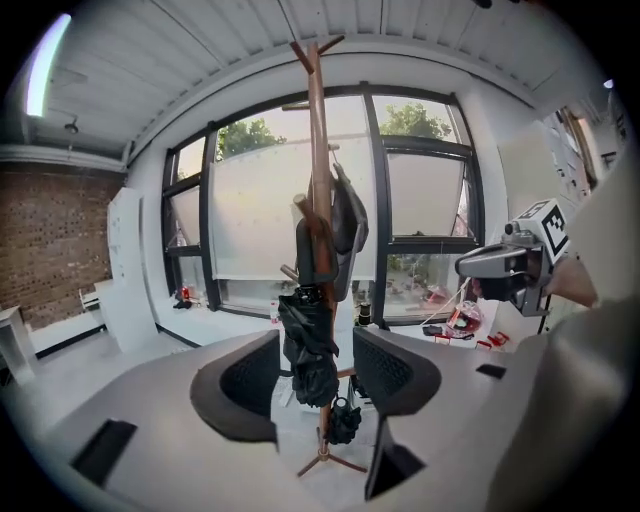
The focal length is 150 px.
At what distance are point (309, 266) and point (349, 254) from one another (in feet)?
0.238

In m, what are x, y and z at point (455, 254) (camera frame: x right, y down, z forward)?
(1.298, -0.017, 1.140)

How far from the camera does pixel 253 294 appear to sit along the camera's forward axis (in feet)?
4.957

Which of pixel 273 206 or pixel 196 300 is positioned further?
pixel 196 300

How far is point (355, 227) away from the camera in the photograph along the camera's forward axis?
0.253 m

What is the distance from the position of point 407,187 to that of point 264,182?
1247mm

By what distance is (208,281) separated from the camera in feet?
4.720

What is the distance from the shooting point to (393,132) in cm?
101.0

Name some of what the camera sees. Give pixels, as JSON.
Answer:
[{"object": "umbrella", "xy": [309, 345]}]

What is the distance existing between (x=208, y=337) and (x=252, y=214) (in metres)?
1.186

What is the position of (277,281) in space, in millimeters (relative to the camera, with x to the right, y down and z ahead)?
(-395, 244, 1420)

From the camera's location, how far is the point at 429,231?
113.6cm

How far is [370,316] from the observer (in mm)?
1177

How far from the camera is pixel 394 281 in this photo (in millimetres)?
1273

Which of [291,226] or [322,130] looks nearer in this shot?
[322,130]

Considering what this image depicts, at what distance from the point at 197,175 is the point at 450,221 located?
2.655 m

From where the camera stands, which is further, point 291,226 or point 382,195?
point 291,226

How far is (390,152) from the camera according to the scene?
3.357 feet
